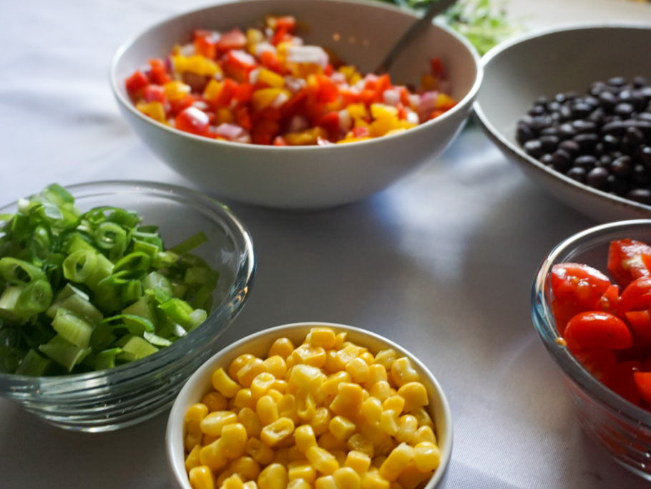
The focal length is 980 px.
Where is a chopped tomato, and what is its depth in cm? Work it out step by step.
Location: (597, 331)
Edge pixels: (565, 330), (630, 333)
Size in the image = √((630 − 565)² + (333 − 330)²) = 65 px
Real size ≈ 2.3 cm
Distance = focal length × real size ÷ size in the image = 980 × 2.3 ÷ 65 = 34.7 cm
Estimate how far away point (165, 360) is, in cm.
34.0
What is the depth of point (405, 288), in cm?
43.8
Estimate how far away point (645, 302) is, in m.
0.357
